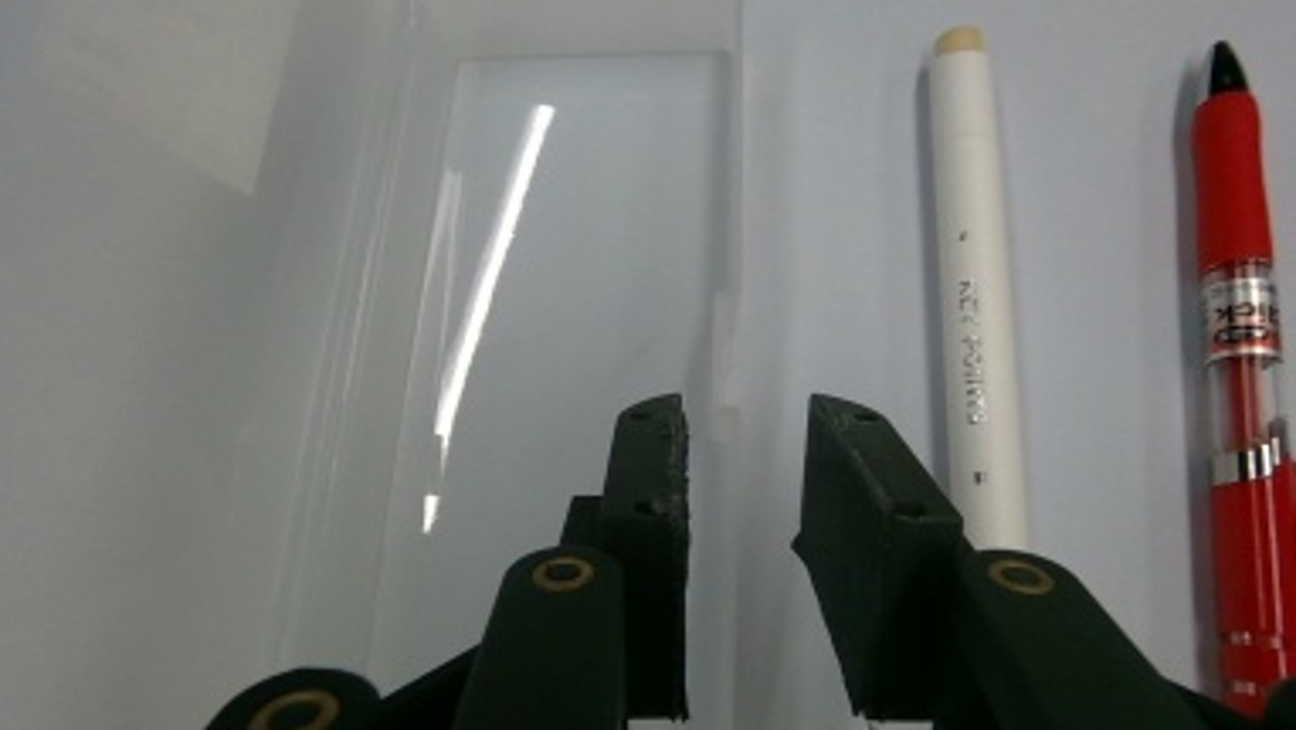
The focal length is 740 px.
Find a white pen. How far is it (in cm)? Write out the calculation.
Position in the image: (985, 398)
Edge pixels: (942, 290), (1010, 287)
Apparent size = sqrt((1010 - 942)^2 + (290 - 287)^2) = 68 px
True size ≈ 1.2 cm
Distance = focal length * true size / apparent size = 740 * 1.2 / 68 = 13.1 cm
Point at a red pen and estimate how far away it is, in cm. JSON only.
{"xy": [1267, 599], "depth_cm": 12.2}
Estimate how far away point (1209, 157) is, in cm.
14.6
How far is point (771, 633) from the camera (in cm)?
13.5
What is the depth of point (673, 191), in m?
0.163
